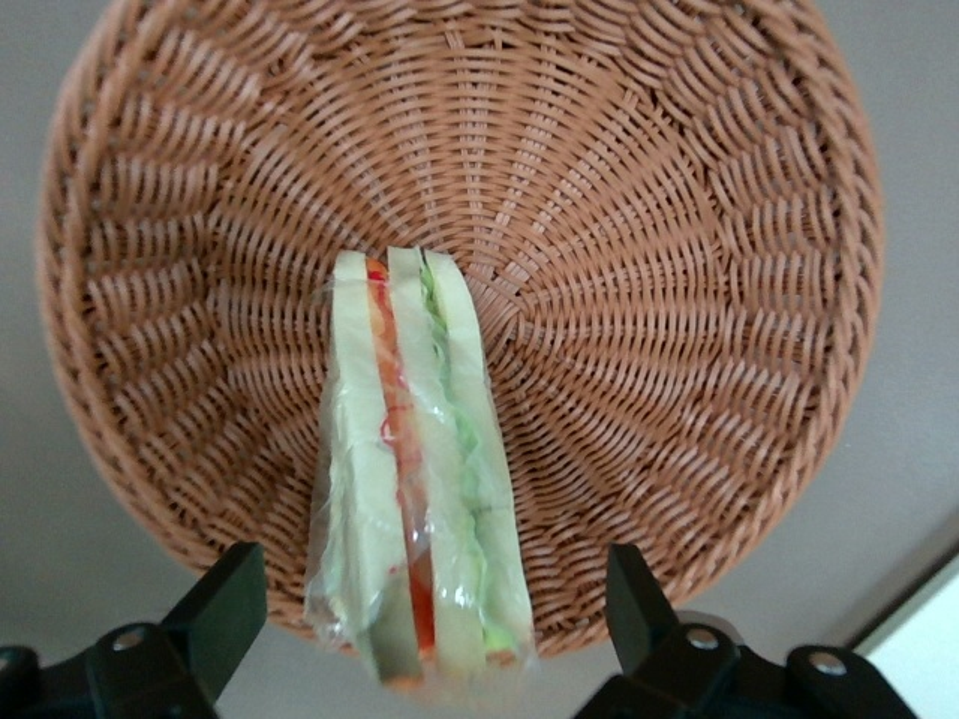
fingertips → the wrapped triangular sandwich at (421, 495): 0.017 m.
